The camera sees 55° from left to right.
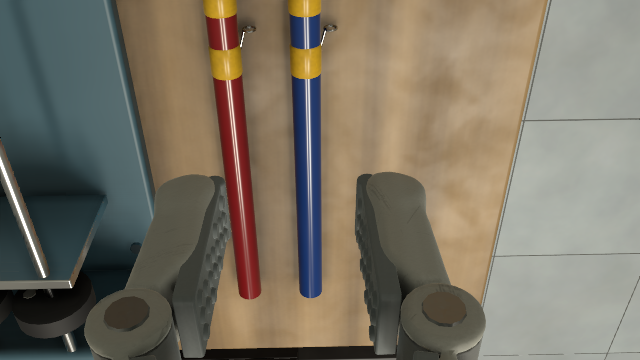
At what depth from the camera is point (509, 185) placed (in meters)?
1.375

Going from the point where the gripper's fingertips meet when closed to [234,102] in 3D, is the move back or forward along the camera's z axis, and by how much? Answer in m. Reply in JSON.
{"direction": "forward", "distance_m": 0.194}

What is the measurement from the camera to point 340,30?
307 millimetres

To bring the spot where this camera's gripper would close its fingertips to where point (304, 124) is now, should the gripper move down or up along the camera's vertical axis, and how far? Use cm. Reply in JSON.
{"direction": "up", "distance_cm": 4.0}

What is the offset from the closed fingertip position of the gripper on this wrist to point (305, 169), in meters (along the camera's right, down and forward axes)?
(-0.002, -0.017, 0.219)

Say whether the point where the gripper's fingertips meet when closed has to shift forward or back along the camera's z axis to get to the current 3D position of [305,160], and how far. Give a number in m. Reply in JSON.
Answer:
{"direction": "forward", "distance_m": 0.215}

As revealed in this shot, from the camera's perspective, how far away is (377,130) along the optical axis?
0.342m

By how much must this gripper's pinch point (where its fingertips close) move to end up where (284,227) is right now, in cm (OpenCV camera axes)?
(-1.7, 1.8, 26.3)

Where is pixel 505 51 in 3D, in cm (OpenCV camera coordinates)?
(9.5, -6.6, 31.5)

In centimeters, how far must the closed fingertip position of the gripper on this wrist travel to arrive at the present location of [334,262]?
28.5

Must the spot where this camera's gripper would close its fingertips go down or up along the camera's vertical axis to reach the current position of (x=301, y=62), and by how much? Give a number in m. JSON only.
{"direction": "up", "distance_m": 0.069}

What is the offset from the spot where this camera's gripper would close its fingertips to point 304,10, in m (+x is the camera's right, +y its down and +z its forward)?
(-0.002, -0.090, 0.165)

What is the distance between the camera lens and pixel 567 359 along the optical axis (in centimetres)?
174.9

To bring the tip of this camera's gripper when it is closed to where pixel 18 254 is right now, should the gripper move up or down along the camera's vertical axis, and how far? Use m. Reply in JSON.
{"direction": "down", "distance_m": 0.026}

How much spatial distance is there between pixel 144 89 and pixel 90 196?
0.072 metres

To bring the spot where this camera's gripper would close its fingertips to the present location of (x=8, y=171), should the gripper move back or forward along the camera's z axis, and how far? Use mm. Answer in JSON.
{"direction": "forward", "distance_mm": 140}

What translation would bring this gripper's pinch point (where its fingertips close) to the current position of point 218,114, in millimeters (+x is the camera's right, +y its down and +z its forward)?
(-47, -45, 201)

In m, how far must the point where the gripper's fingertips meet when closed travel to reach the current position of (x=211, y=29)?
0.195

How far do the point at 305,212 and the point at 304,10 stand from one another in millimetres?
122

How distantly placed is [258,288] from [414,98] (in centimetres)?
16.1
